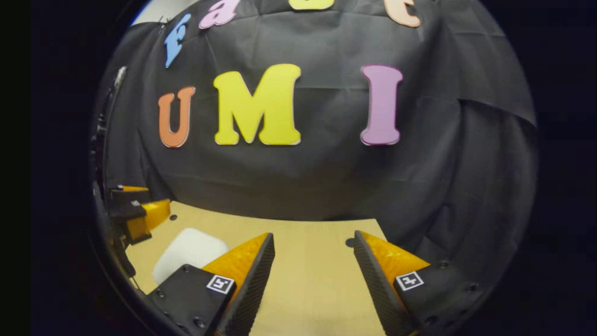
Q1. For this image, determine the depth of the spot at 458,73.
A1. 53.4 cm

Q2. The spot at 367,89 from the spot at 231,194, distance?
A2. 69.3 cm

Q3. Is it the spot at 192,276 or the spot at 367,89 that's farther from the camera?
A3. The spot at 367,89

